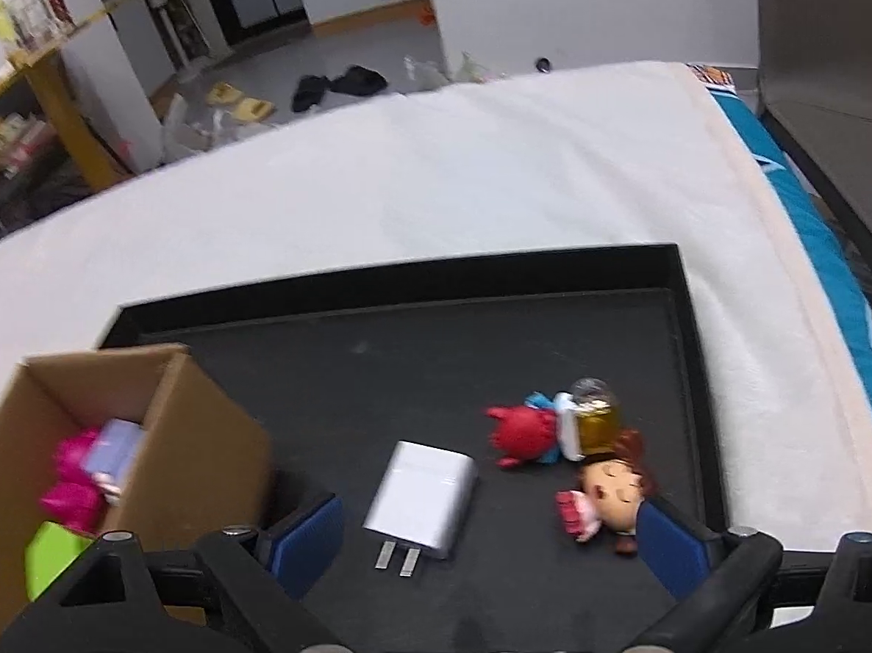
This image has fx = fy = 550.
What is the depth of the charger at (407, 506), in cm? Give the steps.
True span ≈ 4.0 cm
Edge pixels: (375, 496), (460, 524)
Span in the image = √((460 − 375)² + (524 − 496)²) = 89 px
Depth = focal length × true span / span in the image = 550 × 4.0 / 89 = 24.7 cm
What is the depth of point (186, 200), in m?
0.508
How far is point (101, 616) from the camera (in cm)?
5.4
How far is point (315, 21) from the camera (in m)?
2.112
